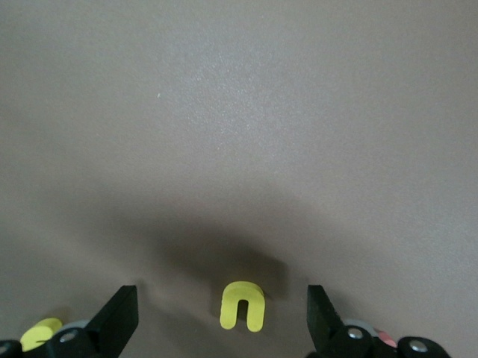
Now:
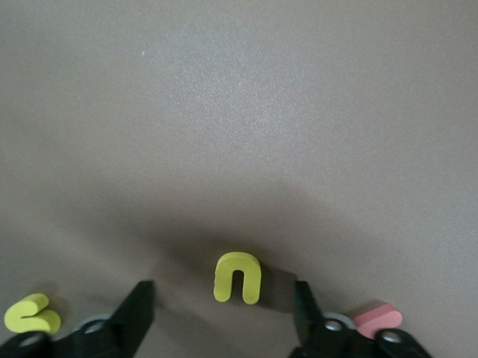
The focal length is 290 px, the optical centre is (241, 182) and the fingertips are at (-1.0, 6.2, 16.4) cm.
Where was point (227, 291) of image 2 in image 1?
[232, 319]
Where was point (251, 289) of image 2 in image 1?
[255, 318]
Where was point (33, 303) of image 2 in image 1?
[48, 328]
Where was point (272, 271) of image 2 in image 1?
[275, 300]
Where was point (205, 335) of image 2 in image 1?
out of view
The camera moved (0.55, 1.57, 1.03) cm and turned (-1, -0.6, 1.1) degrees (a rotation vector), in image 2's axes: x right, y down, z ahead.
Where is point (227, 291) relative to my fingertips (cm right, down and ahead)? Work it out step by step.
Match in image 1: (232, 319)
Lens distortion: small
Without the rotation = (232, 319) rotated by (1, 0.6, -1.1) degrees = (238, 313)
Parallax in y = 313 − 291 = 22 px
Pixels from centre = 313 − 182 = 131 px
Depth = (focal length × move down − pixels from centre × move ahead) / parallax = (290 × 1.57 − 131 × 1.03) / 22 = (455.3 − 134.93) / 22 = 320.37 / 22 = 14.6 cm
Right of the camera = (x − centre x) × depth / focal length = (227 − 241) × 14.6 / 290 = -0.7 cm
Down from the camera = (y − centre y) × depth / focal length = (291 − 182) × 14.6 / 290 = 5.5 cm
From the fingertips = (right, down, depth) − fingertips = (-0.7, 5.5, 14.6) − (-1.0, 6.2, 16.4) = (0.3, -0.7, -1.8) cm
Is that point where the fingertips would close? yes
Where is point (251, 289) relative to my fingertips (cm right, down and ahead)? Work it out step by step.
Match in image 1: (255, 318)
Lens distortion: small
Without the rotation = (255, 318) rotated by (1, 0.6, -1.1) degrees = (260, 312)
Parallax in y = 312 − 289 = 23 px
Pixels from centre = 312 − 182 = 130 px
Depth = (focal length × move down − pixels from centre × move ahead) / parallax = (290 × 1.57 − 130 × 1.03) / 23 = (455.3 − 133.9) / 23 = 321.4 / 23 = 14.0 cm
Right of the camera = (x − centre x) × depth / focal length = (251 − 241) × 14.0 / 290 = 0.5 cm
Down from the camera = (y − centre y) × depth / focal length = (289 − 182) × 14.0 / 290 = 5.2 cm
From the fingertips = (right, down, depth) − fingertips = (0.5, 5.2, 14.0) − (-1.0, 6.2, 16.4) = (1.5, -1.0, -2.4) cm
Is that point where the fingertips would close? maybe
